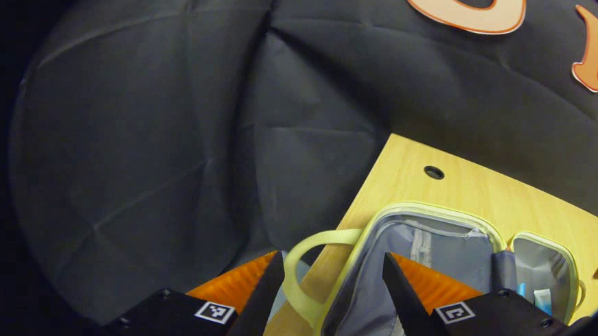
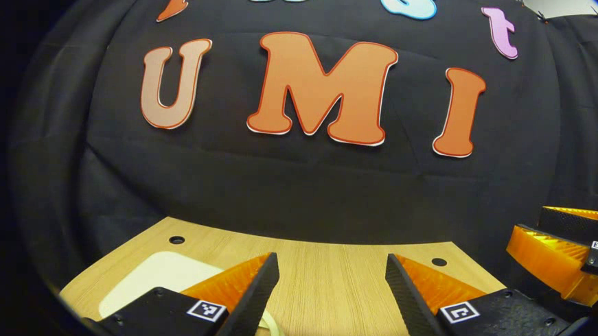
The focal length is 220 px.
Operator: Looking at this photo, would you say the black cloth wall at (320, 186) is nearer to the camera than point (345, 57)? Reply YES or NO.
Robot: NO
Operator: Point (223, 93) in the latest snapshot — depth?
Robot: About 57.8 cm.
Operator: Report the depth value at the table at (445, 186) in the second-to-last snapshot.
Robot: I'd say 44.4 cm.
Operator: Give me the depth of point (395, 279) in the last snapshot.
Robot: The camera is 11.5 cm from point (395, 279) in the last snapshot.
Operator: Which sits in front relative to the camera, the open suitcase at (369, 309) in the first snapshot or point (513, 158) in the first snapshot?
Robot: The open suitcase at (369, 309) in the first snapshot, it seems.
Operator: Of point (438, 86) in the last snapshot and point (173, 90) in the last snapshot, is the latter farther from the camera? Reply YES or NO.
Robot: YES
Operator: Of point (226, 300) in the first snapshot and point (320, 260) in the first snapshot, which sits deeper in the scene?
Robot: Point (320, 260) in the first snapshot.
